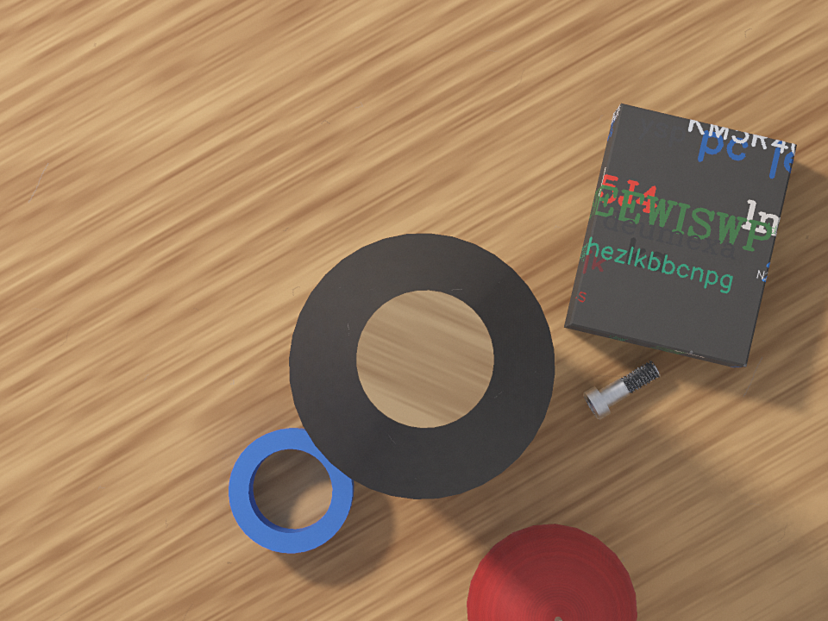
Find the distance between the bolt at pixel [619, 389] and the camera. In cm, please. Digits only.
66.4
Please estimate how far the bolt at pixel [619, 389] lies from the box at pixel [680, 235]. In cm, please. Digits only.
6.4
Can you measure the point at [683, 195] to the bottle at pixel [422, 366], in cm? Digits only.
30.0
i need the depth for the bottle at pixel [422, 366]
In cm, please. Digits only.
37.4
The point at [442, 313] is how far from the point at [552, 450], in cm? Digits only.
30.8
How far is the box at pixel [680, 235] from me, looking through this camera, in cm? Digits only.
65.0
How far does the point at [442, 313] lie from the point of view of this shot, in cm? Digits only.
37.4
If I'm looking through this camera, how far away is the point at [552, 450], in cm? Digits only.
67.3
